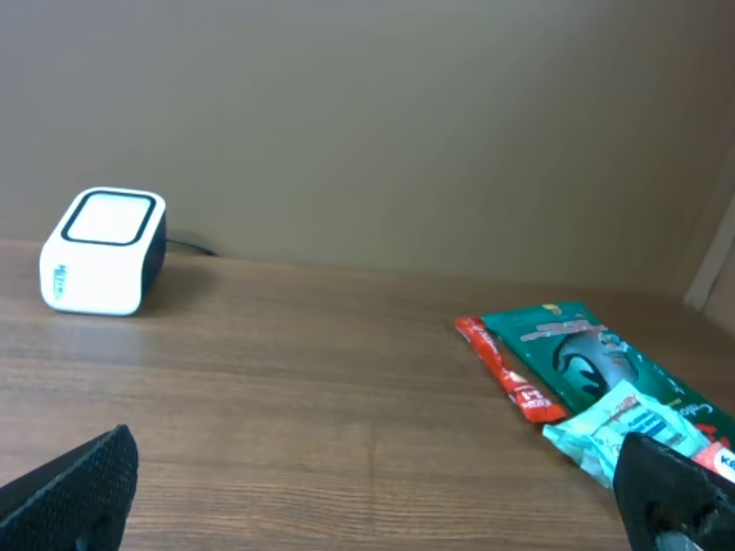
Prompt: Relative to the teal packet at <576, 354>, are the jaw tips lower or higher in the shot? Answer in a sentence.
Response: The jaw tips are lower in the shot.

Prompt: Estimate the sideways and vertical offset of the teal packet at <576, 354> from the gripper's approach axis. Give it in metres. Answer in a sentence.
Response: The gripper should go 0.197 m right and 0.207 m down.

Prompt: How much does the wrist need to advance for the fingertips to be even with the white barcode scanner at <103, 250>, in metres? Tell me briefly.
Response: Looks like 0.347 m.

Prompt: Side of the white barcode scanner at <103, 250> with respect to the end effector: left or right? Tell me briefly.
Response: Left, no doubt.

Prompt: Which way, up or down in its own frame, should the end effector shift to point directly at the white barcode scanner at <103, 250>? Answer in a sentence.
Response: It's down.

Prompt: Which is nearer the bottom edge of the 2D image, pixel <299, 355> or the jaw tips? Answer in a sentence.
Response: The jaw tips are nearer the bottom of the 2D image than pixel <299, 355>.

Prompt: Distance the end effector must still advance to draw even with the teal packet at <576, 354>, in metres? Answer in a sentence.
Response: I'd say 0.346 m.

